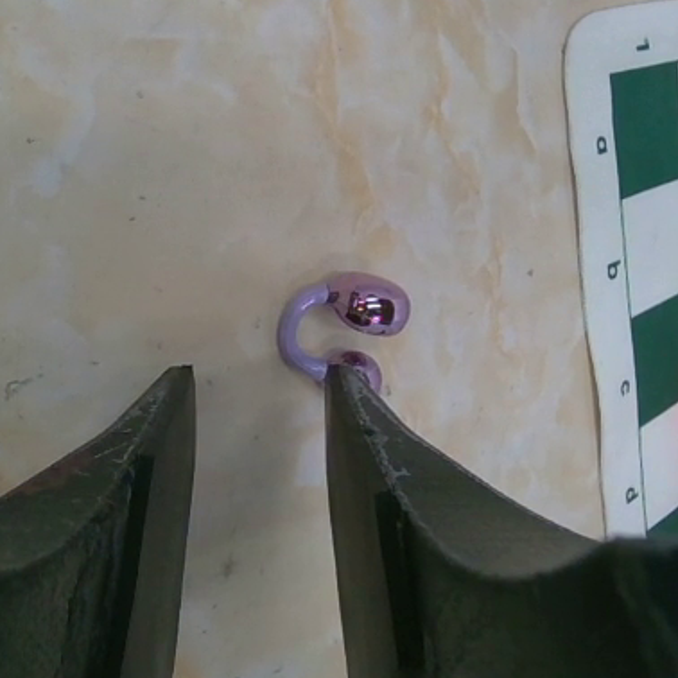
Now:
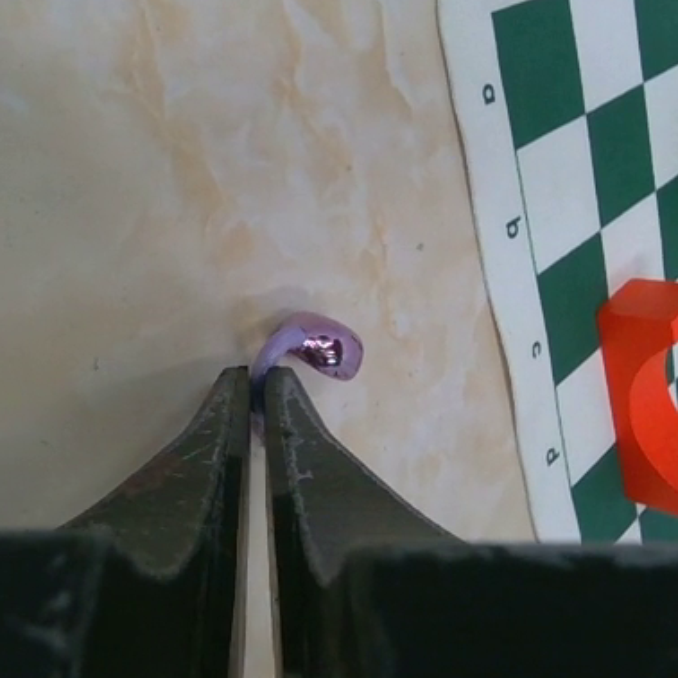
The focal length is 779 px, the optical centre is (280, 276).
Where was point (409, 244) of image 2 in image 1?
[521, 268]
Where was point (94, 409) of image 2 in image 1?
[251, 362]
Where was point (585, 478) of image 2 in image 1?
[661, 523]
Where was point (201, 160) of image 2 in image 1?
[360, 164]
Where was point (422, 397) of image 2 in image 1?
[519, 411]
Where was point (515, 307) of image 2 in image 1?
[609, 344]
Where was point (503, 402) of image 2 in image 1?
[590, 433]
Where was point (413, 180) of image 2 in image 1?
[530, 211]
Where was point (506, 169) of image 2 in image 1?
[611, 215]
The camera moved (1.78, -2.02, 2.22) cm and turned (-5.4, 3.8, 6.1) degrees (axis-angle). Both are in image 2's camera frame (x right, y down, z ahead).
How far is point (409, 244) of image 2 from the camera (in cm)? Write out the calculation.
Same point in image 1: (521, 268)
Lens distortion: small
Without the rotation = (521, 268) rotated by (5.4, -3.8, -6.1) degrees = (461, 173)
Disparity in y = 173 − 244 = -71 px
Pixels from centre = 173 − 276 = -103 px
Depth = (focal length × move down − pixels from centre × move ahead) ÷ disparity = (779 × (-2.02) − (-103) × 2.22) ÷ (-71) = (-1573.58 − (-228.66)) ÷ (-71) = -1344.92 ÷ (-71) = 18.9 cm
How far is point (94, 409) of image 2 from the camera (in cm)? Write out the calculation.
Same point in image 1: (251, 362)
Lens distortion: small
Without the rotation = (251, 362) rotated by (5.4, -3.8, -6.1) degrees = (205, 294)
Disparity in y = 294 − 409 = -115 px
Pixels from centre = 294 − 276 = 18 px
Depth = (focal length × move down − pixels from centre × move ahead) ÷ disparity = (779 × (-2.02) − 18 × 2.22) ÷ (-115) = (-1573.58 − 39.96) ÷ (-115) = -1613.54 ÷ (-115) = 14.0 cm
